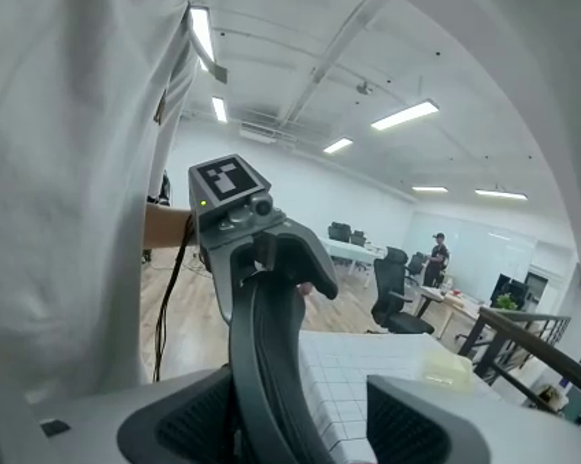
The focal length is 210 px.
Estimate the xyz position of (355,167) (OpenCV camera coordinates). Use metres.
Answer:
(1.785, -1.836, 5.661)

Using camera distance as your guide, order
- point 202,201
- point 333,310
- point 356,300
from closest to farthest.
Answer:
point 202,201 < point 333,310 < point 356,300

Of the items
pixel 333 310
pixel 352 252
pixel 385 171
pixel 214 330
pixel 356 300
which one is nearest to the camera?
pixel 214 330

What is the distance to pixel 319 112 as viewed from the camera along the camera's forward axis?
4.464 m

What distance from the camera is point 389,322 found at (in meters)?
1.632

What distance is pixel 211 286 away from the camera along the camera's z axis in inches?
97.99

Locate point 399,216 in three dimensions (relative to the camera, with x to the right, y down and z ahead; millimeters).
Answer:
(3317, -551, 5959)

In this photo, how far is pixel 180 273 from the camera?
2.654 metres

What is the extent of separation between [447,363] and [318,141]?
18.584 ft

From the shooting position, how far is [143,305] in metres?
1.693

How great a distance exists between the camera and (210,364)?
4.104ft

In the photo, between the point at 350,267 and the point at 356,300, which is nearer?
the point at 356,300

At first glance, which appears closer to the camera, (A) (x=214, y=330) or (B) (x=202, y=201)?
(B) (x=202, y=201)

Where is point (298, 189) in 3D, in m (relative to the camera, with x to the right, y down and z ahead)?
(0.195, -1.133, 5.555)

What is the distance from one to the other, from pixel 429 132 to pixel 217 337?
4942 mm

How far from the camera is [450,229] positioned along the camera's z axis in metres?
4.863

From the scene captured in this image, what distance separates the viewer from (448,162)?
446.0cm

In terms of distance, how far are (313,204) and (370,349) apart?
16.725 feet

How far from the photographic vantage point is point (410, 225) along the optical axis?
19.858ft

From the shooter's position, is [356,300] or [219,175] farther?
[356,300]

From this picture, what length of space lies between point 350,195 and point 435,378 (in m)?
5.590

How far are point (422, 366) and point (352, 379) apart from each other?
26.0cm

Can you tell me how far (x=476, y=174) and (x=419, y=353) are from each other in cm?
586.9
